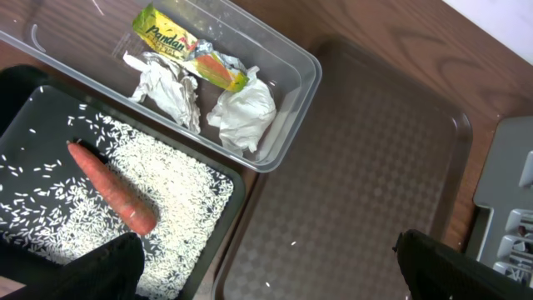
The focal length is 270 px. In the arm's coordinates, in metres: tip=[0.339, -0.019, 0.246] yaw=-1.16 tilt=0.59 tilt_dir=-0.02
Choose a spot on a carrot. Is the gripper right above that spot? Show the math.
Carrot: at (127, 204)
Spot straight below the gripper: (212, 190)
Offset right in the picture: about -0.094 m
Offset up in the picture: about -0.013 m
Picture right, in the arm's axes = (cos(yaw), sin(yaw)) = (cos(-1.16), sin(-1.16)) = (0.399, -0.917)
Picture up, in the arm's axes = (-sin(yaw), cos(yaw)) = (0.917, 0.399)
Move = offset right * picture right + offset up * picture up = -0.094 * (0.399, -0.917) + (-0.013) * (0.917, 0.399) = (-0.049, 0.081) m
New position = tip + move = (0.339, -0.019) + (-0.049, 0.081) = (0.290, 0.062) m
Distance to move = sqrt((-0.049)^2 + 0.081^2) = 0.095 m
Lined up (within 0.02 m)? 0.095 >= 0.02, so no
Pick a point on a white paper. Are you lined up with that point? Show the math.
White paper: at (167, 84)
Spot straight below the gripper: (212, 190)
Offset right in the picture: about -0.055 m
Offset up in the picture: about 0.119 m
Picture right, in the arm's axes = (cos(yaw), sin(yaw)) = (cos(-1.16), sin(-1.16)) = (0.399, -0.917)
Picture up, in the arm's axes = (-sin(yaw), cos(yaw)) = (0.917, 0.399)
Move = offset right * picture right + offset up * picture up = -0.055 * (0.399, -0.917) + 0.119 * (0.917, 0.399) = (0.087, 0.098) m
New position = tip + move = (0.339, -0.019) + (0.087, 0.098) = (0.426, 0.079) m
Distance to move = sqrt(0.087^2 + 0.098^2) = 0.131 m
Lined up (within 0.02 m)? 0.131 >= 0.02, so no
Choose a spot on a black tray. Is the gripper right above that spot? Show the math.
Black tray: at (25, 267)
Spot straight below the gripper: (212, 190)
Offset right in the picture: about -0.189 m
Offset up in the picture: about -0.077 m
Picture right, in the arm's axes = (cos(yaw), sin(yaw)) = (cos(-1.16), sin(-1.16)) = (0.399, -0.917)
Picture up, in the arm's axes = (-sin(yaw), cos(yaw)) = (0.917, 0.399)
Move = offset right * picture right + offset up * picture up = -0.189 * (0.399, -0.917) + (-0.077) * (0.917, 0.399) = (-0.146, 0.143) m
New position = tip + move = (0.339, -0.019) + (-0.146, 0.143) = (0.193, 0.124) m
Distance to move = sqrt((-0.146)^2 + 0.143^2) = 0.204 m
Lined up (within 0.02 m)? 0.204 >= 0.02, so no
